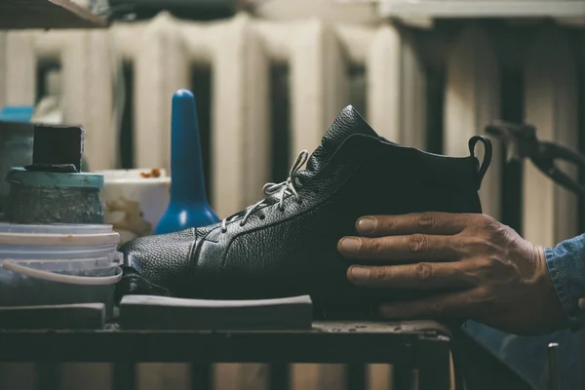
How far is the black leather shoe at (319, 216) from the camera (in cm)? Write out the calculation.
Edges: (118, 293), (489, 141)
Actual span across the view ≈ 31.6 cm
Span in pixels = √((489 - 118)² + (293 - 141)²) = 401 px
Focal length ≈ 1450 px
Depth = focal length · actual span / span in pixels = 1450 · 31.6 / 401 = 114.3 cm
